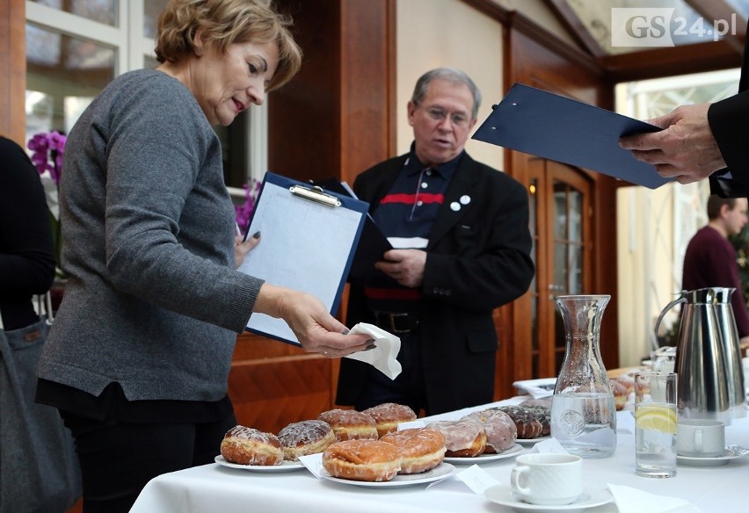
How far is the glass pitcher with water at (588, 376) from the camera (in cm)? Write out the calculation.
Edge pixels: (583, 294), (583, 458)
Real size ≈ 24.5 cm
Size in the image = 458 - 294 = 164 px
Focal length ≈ 830 px
Distance from the camera = focal length * real size / size in the image = 830 * 24.5 / 164 = 124.0 cm
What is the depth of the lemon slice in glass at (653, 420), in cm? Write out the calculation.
Edge pixels: (634, 415), (677, 421)
Real size ≈ 5.7 cm
Size in the image = sqrt((677 - 634)^2 + (421 - 415)^2) = 43 px
Distance from the camera = focal length * real size / size in the image = 830 * 5.7 / 43 = 110.0 cm
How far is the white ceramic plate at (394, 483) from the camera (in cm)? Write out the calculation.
Edge pixels: (319, 478), (455, 472)
Real size ≈ 16.8 cm
Size in the image = sqrt((455 - 319)^2 + (478 - 472)^2) = 136 px
Distance from the camera = focal length * real size / size in the image = 830 * 16.8 / 136 = 102.5 cm
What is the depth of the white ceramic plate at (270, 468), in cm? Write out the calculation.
Edge pixels: (214, 462), (304, 467)
Real size ≈ 11.9 cm
Size in the image = sqrt((304 - 214)^2 + (467 - 462)^2) = 90 px
Distance from the camera = focal length * real size / size in the image = 830 * 11.9 / 90 = 109.7 cm
